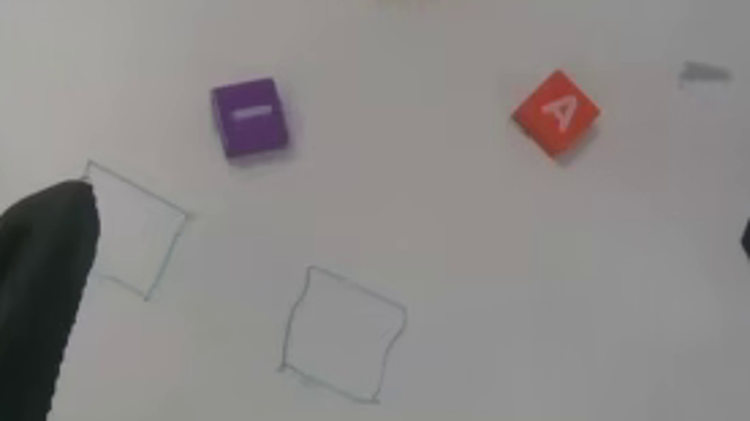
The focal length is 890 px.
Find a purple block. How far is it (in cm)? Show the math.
Location: (245, 101)
Endpoints: (243, 82), (257, 154)
Size in pixels = √((257 - 243)² + (154 - 82)²) = 73 px
Real size ≈ 3.4 cm
Depth = focal length × real size / size in pixels = 890 × 3.4 / 73 = 41.5 cm
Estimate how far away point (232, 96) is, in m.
0.402
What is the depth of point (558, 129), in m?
0.424
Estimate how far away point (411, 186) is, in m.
0.423
